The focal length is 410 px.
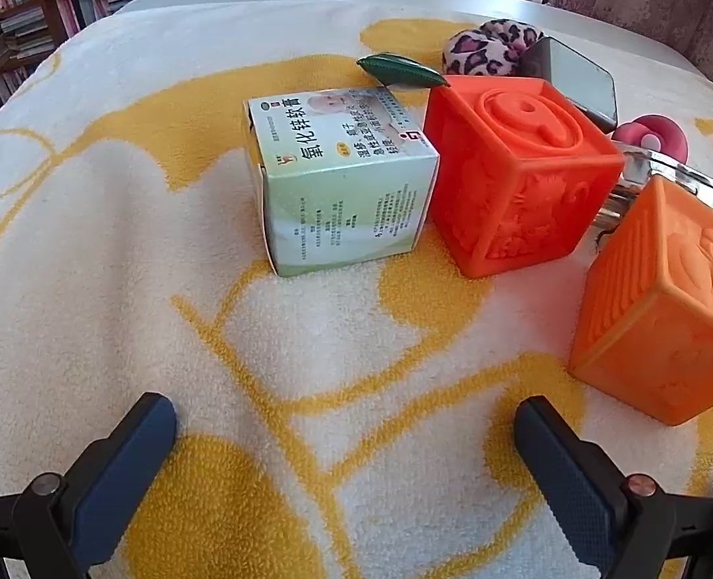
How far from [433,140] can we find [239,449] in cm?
11.6

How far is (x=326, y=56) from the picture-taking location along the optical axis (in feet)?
0.751

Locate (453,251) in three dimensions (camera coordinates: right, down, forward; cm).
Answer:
(3.4, -1.4, 14.2)

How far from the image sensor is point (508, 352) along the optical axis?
123 mm

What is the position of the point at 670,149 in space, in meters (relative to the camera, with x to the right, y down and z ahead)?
(0.162, -0.070, 0.154)

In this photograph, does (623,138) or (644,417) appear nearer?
(644,417)

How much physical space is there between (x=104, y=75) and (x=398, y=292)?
26.2cm

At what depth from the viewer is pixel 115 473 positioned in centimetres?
7.2

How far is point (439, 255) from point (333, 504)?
0.296 ft

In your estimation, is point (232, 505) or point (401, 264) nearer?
point (232, 505)

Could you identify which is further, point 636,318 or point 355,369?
point 355,369

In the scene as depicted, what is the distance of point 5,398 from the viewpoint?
0.329 ft

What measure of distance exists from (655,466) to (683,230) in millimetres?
76

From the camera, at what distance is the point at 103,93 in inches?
8.18

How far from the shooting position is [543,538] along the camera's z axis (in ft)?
0.295

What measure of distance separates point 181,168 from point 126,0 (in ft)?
4.485

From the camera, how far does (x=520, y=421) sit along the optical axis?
104mm

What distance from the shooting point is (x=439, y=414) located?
0.111 m

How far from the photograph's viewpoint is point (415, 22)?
0.276 metres

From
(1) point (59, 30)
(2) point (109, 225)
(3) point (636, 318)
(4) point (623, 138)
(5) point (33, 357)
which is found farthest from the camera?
(1) point (59, 30)

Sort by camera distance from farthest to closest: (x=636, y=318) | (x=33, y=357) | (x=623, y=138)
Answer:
(x=623, y=138), (x=33, y=357), (x=636, y=318)

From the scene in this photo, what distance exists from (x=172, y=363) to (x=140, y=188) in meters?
0.087

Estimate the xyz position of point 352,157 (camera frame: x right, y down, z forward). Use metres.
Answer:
(-0.001, -0.035, 0.105)
